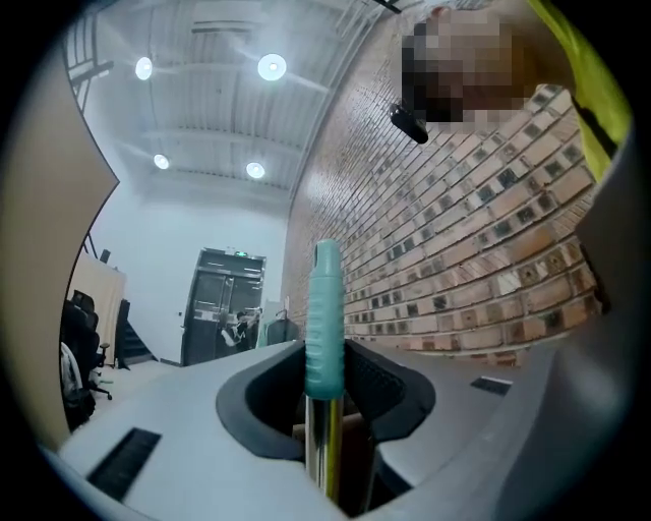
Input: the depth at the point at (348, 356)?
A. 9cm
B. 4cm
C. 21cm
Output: A. 9cm
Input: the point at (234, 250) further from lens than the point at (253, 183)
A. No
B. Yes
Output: A. No
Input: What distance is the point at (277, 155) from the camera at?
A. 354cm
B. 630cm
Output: A. 354cm
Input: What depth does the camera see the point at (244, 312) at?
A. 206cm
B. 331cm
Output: B. 331cm
